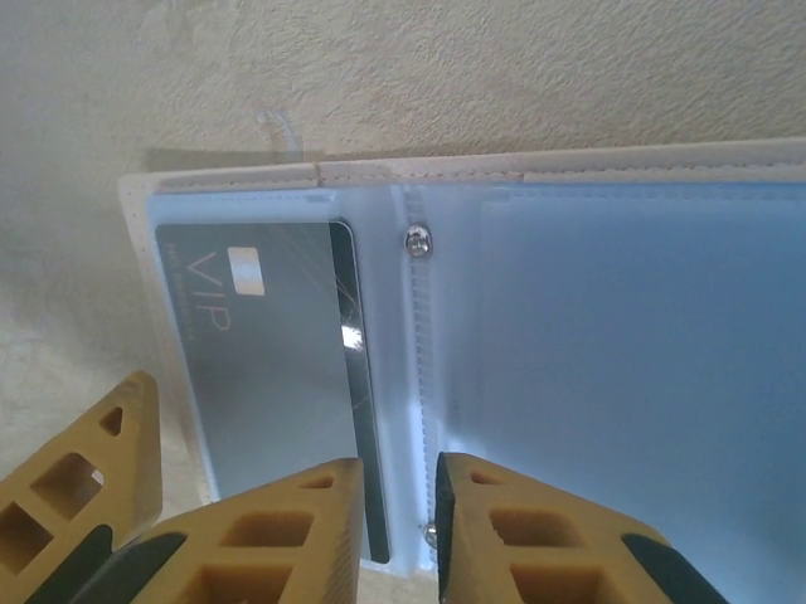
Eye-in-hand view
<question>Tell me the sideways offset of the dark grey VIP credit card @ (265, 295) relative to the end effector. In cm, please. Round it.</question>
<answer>3 to the left</answer>
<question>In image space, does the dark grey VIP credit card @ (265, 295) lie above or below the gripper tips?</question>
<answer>above</answer>
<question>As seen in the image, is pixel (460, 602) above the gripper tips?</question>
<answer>no</answer>
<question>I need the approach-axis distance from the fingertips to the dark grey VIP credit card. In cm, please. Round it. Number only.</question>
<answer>3</answer>
